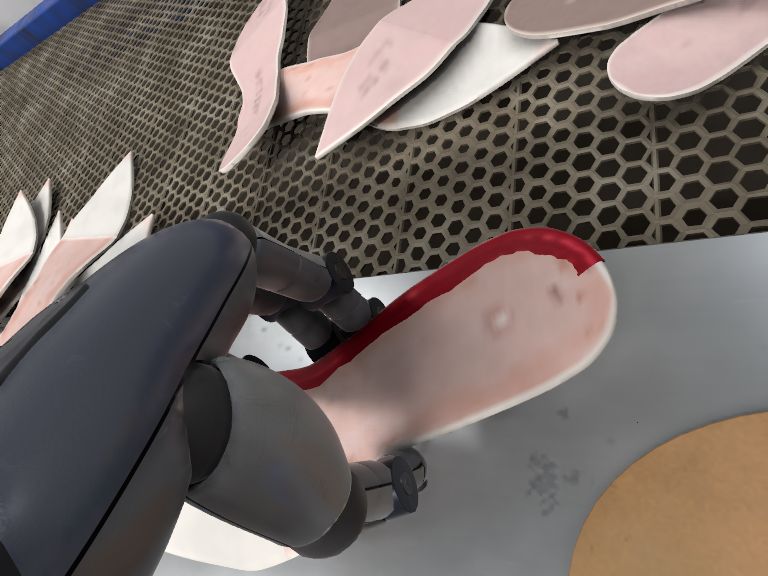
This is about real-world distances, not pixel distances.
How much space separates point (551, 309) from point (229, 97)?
1.308 ft

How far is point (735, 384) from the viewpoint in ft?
0.593

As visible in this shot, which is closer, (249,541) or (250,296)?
(250,296)

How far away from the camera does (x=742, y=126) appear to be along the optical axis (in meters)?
0.300

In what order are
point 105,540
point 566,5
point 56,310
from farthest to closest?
point 566,5 → point 56,310 → point 105,540

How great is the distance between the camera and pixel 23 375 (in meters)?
0.080

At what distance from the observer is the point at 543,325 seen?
0.516ft

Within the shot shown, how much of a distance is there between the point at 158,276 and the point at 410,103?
0.252m

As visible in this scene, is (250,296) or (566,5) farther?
(566,5)

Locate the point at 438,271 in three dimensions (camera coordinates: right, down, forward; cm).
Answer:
(1.8, -0.6, 17.5)

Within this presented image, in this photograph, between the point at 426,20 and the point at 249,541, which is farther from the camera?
the point at 426,20

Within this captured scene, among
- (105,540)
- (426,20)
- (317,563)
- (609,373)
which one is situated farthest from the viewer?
(426,20)

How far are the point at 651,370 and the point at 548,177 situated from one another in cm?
10.5

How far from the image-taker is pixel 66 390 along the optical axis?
0.252 ft

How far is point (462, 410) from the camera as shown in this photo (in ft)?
0.534

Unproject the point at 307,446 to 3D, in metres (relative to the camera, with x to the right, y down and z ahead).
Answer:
(-0.015, 0.031, 0.104)

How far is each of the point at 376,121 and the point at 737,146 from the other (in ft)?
0.637

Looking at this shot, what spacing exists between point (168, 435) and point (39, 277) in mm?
464

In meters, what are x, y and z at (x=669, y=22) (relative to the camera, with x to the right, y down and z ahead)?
(0.130, -0.121, 0.240)

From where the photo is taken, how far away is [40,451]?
0.069 metres

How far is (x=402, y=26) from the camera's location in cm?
33.0

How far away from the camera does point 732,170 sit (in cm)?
29.4

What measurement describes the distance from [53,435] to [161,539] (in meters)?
0.022
